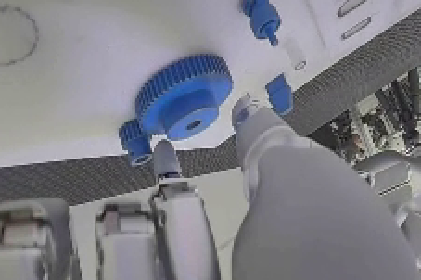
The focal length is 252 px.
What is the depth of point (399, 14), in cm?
17.3
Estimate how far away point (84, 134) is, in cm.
13.6
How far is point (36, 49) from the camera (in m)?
0.07
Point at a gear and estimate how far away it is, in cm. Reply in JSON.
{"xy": [181, 95], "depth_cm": 13.0}
